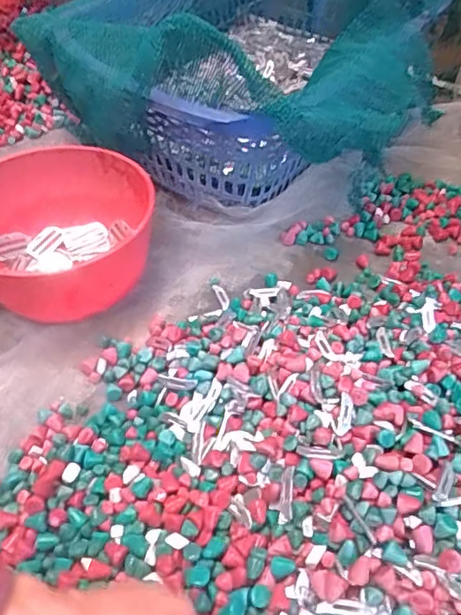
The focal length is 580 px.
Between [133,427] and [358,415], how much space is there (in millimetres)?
186

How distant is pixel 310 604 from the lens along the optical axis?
385 millimetres

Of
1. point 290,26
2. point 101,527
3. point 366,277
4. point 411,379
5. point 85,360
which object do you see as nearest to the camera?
point 101,527

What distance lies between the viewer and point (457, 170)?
756mm

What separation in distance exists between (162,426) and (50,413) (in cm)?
9.7

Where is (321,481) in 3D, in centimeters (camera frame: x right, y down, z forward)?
(6.6, 12.5, 41.9)

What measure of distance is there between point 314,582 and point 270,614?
0.035m

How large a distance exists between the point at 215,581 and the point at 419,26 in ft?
1.997

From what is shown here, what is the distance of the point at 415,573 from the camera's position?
0.373 metres

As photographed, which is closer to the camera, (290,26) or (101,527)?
(101,527)

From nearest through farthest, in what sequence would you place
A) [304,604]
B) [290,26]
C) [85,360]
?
[304,604]
[85,360]
[290,26]

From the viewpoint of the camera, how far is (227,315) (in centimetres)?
56.1

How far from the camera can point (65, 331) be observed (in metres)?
0.562

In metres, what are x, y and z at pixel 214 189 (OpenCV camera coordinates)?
(-0.018, -0.133, 0.645)

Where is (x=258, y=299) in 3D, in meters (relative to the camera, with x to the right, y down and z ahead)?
(0.028, -0.009, 0.579)

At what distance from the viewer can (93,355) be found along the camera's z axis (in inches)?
21.10

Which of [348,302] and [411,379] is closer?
[411,379]

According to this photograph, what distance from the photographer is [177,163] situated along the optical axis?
64.2 cm

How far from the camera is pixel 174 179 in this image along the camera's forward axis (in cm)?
66.7

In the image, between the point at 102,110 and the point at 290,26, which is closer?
the point at 102,110

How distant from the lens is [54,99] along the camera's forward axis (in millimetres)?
785

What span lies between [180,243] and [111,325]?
13.0 centimetres

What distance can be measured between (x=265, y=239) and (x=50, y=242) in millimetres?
235
